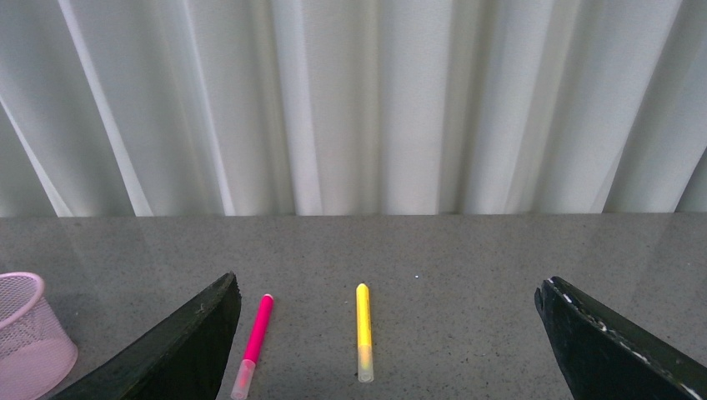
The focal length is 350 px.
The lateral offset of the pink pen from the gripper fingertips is twelve centimetres to the left.
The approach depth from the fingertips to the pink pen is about thirteen centimetres.
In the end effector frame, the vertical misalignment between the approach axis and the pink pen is twenty-five centimetres down.
